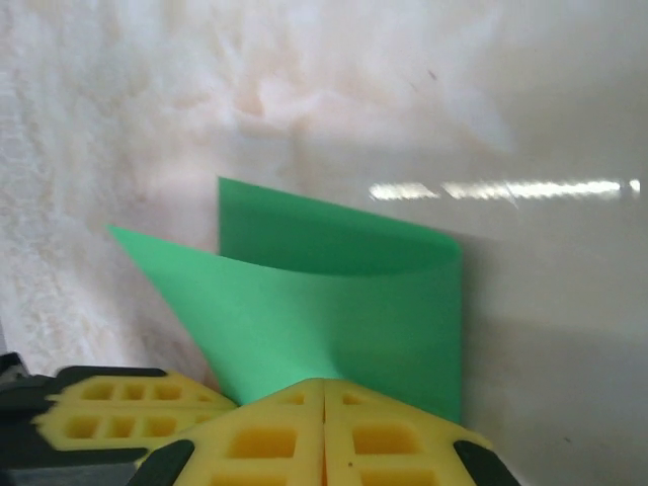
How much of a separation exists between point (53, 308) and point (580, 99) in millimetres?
363

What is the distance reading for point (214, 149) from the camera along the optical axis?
0.432 ft

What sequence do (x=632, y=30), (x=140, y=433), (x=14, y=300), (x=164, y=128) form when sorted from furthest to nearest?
1. (x=14, y=300)
2. (x=164, y=128)
3. (x=140, y=433)
4. (x=632, y=30)

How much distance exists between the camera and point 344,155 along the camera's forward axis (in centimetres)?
9.7

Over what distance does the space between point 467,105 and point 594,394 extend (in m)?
0.058

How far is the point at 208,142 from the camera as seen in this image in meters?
0.133

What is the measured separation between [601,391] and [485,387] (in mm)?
21

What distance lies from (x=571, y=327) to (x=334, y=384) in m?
0.047

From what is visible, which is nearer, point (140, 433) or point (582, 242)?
point (582, 242)

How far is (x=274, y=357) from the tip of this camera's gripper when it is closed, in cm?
3.9

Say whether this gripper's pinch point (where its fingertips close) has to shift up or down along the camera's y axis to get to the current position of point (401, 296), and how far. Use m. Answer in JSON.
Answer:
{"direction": "up", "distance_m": 0.024}

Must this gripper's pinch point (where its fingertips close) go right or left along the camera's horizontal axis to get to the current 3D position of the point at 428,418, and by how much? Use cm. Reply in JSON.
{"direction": "right", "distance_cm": 1.8}

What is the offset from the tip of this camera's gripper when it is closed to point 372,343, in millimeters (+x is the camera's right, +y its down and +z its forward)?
(11, -12, 5)

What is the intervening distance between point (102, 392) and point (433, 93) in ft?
0.480

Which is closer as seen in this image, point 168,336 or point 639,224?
point 639,224

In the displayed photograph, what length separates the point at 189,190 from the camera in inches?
5.76

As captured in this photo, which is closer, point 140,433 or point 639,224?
point 639,224

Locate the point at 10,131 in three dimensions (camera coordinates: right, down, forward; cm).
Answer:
(-23.8, -8.8, 29.9)

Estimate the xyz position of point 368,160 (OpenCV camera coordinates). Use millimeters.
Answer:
(10, -20, 93)

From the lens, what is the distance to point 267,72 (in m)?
0.109

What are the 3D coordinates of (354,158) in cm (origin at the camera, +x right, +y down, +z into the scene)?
(0.7, -2.1, 9.5)

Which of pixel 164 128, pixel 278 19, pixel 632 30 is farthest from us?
pixel 164 128

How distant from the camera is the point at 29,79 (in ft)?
0.806

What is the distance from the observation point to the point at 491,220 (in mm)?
77

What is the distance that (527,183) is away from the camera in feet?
0.235

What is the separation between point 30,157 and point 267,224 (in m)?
0.252

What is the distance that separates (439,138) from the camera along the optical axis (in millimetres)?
81
